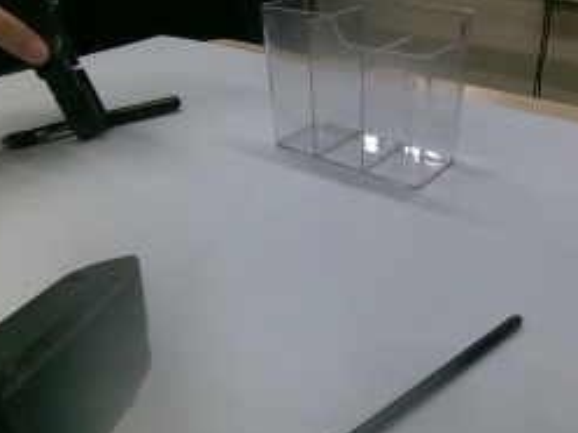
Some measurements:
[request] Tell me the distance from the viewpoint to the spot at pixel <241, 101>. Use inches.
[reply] 19.0 in.
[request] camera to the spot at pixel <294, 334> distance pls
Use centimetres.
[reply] 22.2 cm.
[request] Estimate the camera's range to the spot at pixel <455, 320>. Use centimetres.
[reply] 21.9 cm.
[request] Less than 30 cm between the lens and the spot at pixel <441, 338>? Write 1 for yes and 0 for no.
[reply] 1
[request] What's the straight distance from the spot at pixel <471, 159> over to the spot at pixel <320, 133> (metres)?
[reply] 0.110 m.
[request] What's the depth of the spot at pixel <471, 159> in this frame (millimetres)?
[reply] 352 mm.
